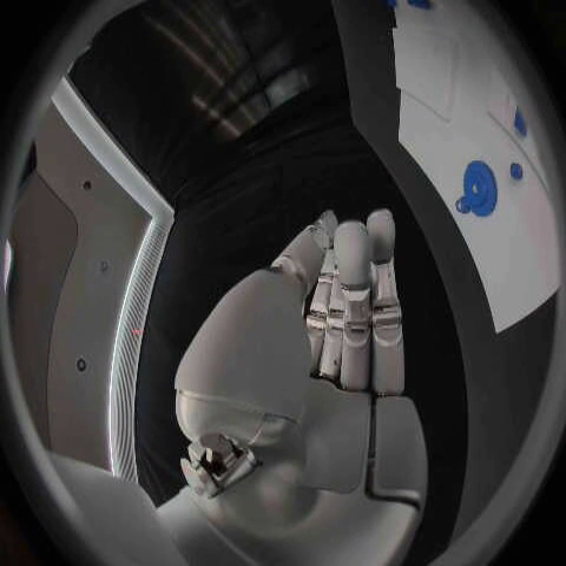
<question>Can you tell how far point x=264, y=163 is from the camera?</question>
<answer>100.6 cm.</answer>
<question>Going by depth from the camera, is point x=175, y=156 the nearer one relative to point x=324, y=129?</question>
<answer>No.</answer>
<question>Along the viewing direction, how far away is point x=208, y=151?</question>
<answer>109.2 cm.</answer>
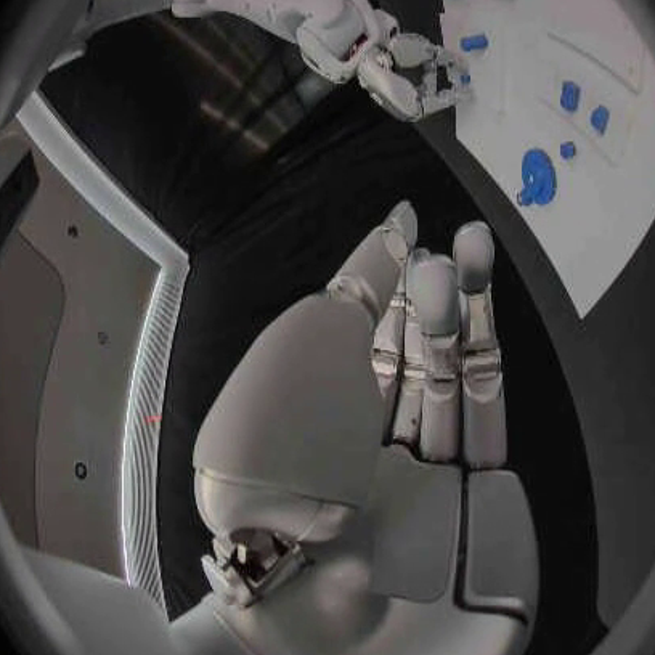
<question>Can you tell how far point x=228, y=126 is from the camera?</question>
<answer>102.6 cm.</answer>
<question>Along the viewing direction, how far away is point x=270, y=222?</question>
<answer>113.1 cm.</answer>
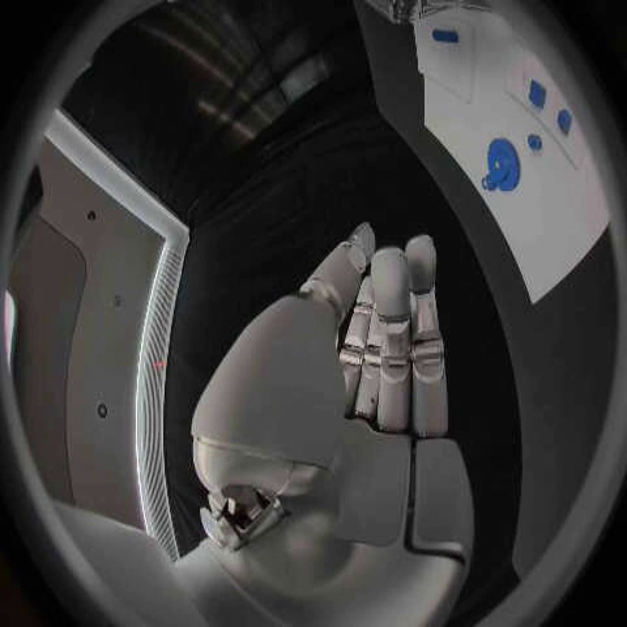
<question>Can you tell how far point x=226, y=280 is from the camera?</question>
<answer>94.7 cm.</answer>
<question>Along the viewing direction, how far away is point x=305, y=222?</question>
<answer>79.2 cm.</answer>
